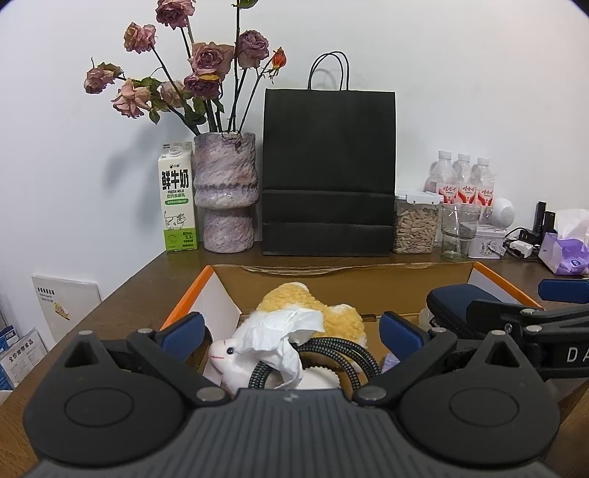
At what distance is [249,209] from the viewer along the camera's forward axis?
0.55 meters

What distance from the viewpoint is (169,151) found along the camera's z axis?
1.699 feet

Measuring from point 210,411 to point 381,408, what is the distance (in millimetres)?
39

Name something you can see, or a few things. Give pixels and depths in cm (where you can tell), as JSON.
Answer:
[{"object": "crumpled white tissue", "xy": [279, 331], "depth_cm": 16.6}, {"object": "glass", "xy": [456, 231]}, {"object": "milk carton", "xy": [176, 198], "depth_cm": 53.2}, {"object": "black braided cable", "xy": [342, 349]}, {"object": "seed jar", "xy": [416, 224], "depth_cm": 51.9}, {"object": "tissue pack", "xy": [567, 246]}]

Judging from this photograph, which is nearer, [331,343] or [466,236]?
[331,343]

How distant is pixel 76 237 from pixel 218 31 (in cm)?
73.5

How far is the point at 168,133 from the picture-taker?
1.917 ft

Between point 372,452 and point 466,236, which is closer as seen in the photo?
point 372,452

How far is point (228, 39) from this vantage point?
0.51m

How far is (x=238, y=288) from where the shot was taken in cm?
30.3

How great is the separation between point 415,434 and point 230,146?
509mm

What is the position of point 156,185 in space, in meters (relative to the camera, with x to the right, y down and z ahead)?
(-0.345, -0.154, 0.624)

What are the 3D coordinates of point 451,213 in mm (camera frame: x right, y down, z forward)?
(339, -70, 515)

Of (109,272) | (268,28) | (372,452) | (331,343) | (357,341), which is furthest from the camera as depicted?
(109,272)

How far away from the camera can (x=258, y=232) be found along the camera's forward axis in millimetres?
595

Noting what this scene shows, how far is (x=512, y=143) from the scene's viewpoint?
54.4cm

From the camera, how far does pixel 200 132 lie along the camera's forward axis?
1.606 feet

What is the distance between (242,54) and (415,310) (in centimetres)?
47.1
